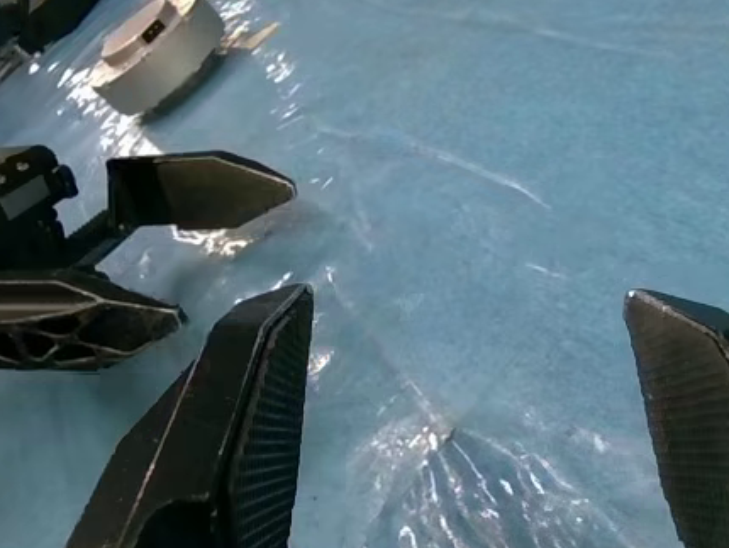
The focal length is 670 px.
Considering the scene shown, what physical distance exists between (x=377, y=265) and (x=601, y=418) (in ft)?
0.28

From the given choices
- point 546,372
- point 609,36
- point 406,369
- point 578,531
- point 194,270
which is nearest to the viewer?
point 578,531

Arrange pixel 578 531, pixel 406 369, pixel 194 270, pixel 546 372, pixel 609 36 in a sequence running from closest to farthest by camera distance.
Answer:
1. pixel 578 531
2. pixel 546 372
3. pixel 406 369
4. pixel 609 36
5. pixel 194 270

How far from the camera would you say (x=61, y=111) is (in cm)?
58.1

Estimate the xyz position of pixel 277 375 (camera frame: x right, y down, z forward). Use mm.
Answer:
(-10, 12, 81)

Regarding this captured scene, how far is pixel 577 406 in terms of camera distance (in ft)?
0.44

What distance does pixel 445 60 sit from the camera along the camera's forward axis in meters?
0.25

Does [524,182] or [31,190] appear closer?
[524,182]

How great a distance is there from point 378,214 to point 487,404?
3.27 inches

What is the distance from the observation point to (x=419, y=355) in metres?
0.17

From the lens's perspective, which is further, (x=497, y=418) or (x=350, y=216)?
(x=350, y=216)

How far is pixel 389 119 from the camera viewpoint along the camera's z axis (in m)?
0.24

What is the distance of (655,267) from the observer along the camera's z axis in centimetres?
14.2

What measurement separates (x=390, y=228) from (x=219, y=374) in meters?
0.13

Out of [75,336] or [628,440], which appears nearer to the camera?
[628,440]

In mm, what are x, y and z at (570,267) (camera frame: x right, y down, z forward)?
(48, -1, 156)

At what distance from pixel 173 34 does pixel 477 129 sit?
0.791 ft

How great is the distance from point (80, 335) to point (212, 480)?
0.13 meters

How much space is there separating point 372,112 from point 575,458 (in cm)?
16.2

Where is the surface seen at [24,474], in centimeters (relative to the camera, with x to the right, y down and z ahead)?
(-11.9, 7.0, 24.3)

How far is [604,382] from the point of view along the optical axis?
0.13 meters

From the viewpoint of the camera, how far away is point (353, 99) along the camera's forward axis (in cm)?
26.8

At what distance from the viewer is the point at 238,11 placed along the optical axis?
1.474ft
